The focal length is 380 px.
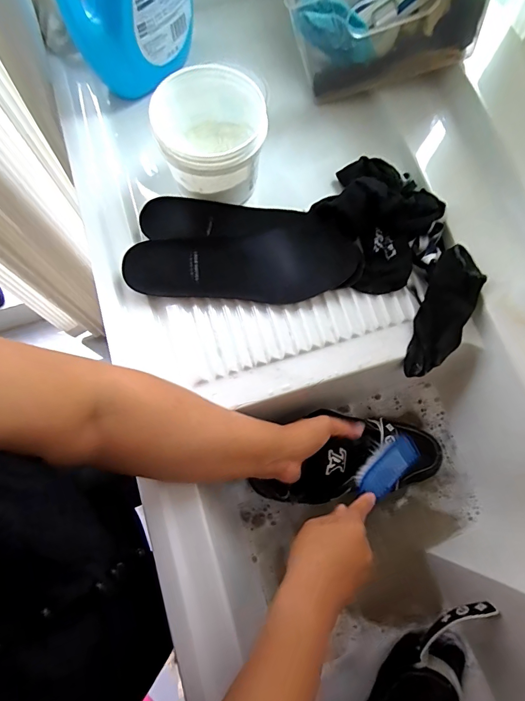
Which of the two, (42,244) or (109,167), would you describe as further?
(42,244)

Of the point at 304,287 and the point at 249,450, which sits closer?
the point at 249,450

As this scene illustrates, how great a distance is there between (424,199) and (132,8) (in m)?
0.405

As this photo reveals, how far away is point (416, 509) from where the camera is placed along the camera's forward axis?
0.528 meters

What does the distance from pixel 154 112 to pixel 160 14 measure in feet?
0.490

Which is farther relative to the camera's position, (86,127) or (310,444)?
(86,127)

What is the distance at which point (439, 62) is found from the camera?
0.513 m

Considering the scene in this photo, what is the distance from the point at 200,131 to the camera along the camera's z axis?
50.1 centimetres

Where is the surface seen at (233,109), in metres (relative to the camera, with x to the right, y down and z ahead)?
(-0.035, -0.294, 0.489)

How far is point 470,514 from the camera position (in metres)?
0.521

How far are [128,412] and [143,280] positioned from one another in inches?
7.27

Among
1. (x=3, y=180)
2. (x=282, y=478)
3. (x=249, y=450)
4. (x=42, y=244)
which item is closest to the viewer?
(x=249, y=450)

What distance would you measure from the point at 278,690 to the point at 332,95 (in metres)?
0.671

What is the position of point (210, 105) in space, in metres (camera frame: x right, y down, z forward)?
(-0.062, -0.291, 0.477)

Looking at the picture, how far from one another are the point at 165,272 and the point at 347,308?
218 mm

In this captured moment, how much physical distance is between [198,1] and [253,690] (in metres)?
0.897

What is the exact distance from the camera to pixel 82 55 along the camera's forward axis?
0.588m

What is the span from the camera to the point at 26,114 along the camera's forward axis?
620mm

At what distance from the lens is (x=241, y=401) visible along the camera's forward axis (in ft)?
1.424

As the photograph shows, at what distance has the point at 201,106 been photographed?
1.562ft

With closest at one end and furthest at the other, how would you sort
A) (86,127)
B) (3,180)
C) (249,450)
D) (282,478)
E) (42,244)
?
(249,450) → (282,478) → (86,127) → (3,180) → (42,244)

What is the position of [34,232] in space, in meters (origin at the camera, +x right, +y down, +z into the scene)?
(-0.478, -0.245, 0.824)

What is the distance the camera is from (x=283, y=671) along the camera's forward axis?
0.287 metres
